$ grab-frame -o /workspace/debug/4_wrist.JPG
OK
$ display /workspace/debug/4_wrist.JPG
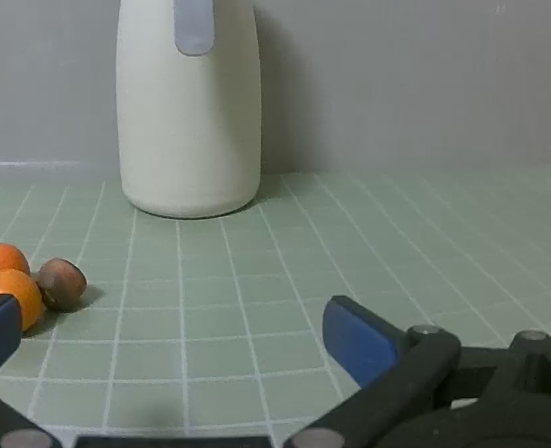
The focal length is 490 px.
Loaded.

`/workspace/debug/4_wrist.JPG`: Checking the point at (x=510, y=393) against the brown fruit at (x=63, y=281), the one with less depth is the point at (x=510, y=393).
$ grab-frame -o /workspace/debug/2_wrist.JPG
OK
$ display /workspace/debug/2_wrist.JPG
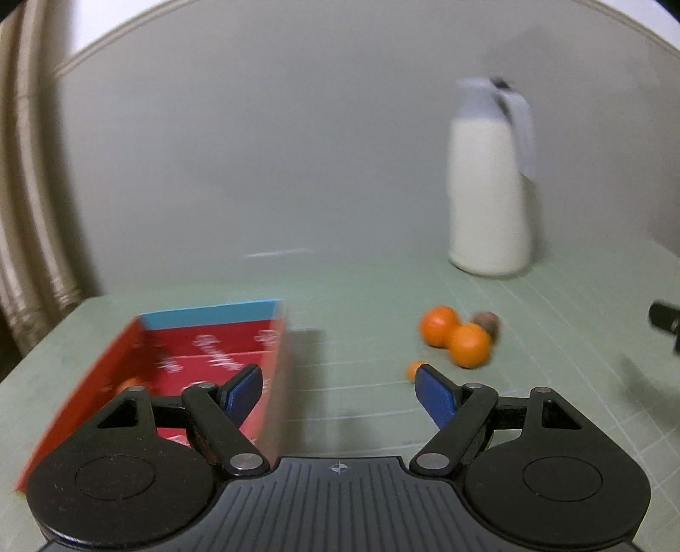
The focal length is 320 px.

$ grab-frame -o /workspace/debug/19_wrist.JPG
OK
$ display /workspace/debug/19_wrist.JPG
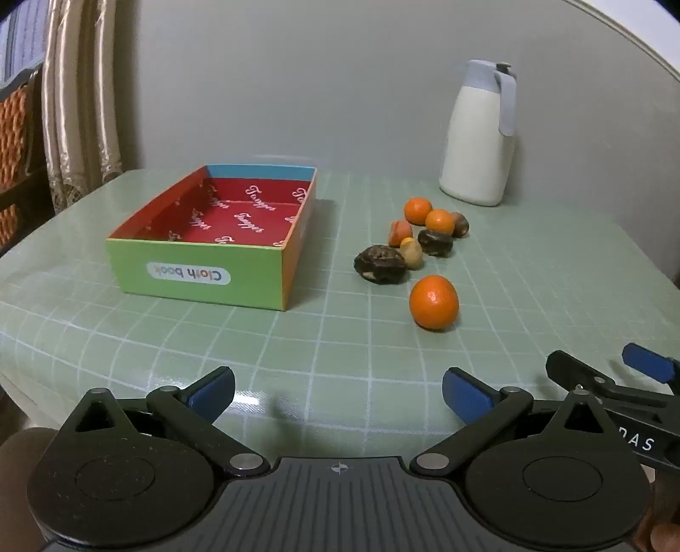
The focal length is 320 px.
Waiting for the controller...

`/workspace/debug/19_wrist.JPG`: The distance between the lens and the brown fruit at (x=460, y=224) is 379 mm.
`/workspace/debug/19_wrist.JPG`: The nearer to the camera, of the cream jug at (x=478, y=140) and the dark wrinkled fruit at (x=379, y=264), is the dark wrinkled fruit.
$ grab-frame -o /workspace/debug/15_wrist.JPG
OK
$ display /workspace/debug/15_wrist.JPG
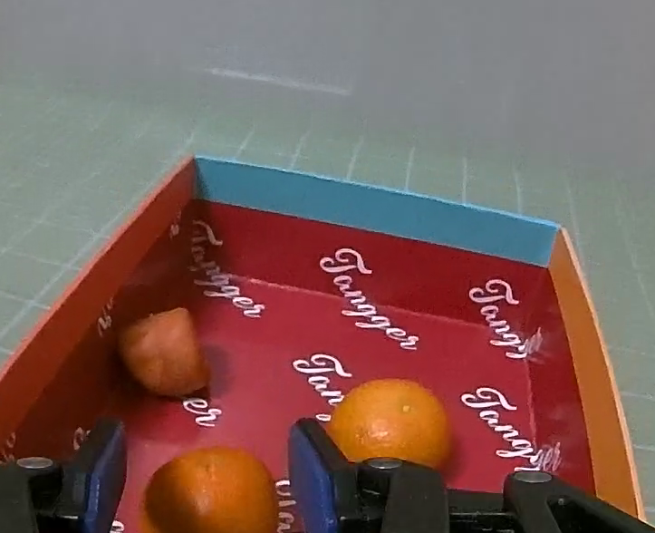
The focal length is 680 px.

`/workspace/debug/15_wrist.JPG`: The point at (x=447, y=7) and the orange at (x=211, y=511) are 408 mm apart.
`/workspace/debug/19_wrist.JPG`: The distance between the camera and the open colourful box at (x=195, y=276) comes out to 232 mm.
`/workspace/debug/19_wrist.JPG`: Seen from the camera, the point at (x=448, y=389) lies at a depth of 131 mm.
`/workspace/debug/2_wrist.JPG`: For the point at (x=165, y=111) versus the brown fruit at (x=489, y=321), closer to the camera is the brown fruit at (x=489, y=321).
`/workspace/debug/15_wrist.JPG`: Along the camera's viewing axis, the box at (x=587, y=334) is 217 mm out.
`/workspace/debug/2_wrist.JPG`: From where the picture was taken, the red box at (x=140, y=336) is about 279 mm away.
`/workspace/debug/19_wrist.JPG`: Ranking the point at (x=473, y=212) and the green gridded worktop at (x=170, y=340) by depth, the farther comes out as the point at (x=473, y=212).
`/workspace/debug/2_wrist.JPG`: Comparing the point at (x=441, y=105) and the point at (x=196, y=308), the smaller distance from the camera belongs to the point at (x=196, y=308).
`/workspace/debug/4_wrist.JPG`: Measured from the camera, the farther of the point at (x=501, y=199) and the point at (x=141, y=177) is the point at (x=501, y=199).
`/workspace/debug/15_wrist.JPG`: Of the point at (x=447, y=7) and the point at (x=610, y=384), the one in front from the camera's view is the point at (x=610, y=384).
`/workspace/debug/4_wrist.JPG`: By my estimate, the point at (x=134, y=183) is 404 mm from the camera.
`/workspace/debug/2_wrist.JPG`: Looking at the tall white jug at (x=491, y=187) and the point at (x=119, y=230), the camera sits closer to the tall white jug at (x=491, y=187).
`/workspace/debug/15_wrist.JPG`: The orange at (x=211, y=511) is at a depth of 161 mm.
